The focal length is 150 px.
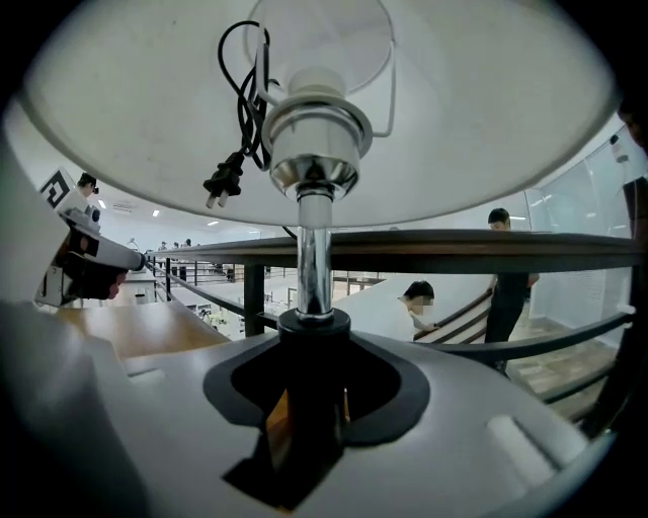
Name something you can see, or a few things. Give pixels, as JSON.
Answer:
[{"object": "plug", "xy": [225, 182]}]

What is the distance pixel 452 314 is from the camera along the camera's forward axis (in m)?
1.349

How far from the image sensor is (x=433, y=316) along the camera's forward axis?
1.444 m
